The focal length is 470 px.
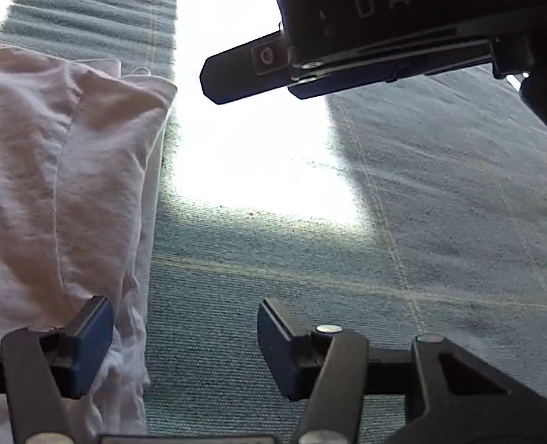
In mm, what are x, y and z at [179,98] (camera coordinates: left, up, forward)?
(60, 81, 296)

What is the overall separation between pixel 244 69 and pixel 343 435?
11.5 centimetres

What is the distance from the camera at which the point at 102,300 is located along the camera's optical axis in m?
0.125

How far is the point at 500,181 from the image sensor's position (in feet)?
1.364

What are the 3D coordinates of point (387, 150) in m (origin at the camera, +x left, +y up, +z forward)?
(-0.092, 0.055, 0.361)

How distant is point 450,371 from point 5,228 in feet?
0.515

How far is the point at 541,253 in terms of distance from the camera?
0.361 m

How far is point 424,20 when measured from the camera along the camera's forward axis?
0.296 ft

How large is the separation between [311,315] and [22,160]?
5.86 inches

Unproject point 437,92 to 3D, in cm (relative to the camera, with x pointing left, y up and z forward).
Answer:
(-19.3, 14.4, 50.2)

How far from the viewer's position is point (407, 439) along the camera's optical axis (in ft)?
0.208

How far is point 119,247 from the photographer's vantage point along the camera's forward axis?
0.547 feet

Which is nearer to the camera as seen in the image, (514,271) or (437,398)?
(437,398)

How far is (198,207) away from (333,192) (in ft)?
0.313

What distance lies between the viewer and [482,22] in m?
0.086

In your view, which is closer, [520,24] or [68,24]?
[520,24]

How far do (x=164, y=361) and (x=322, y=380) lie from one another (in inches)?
4.14

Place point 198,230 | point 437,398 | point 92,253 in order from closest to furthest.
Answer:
point 437,398, point 92,253, point 198,230

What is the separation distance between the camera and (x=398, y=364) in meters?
0.096

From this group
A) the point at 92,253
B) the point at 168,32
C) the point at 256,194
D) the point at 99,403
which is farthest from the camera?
the point at 168,32

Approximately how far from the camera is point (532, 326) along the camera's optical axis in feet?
0.960

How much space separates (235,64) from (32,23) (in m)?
0.244

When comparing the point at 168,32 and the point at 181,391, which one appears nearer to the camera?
the point at 181,391
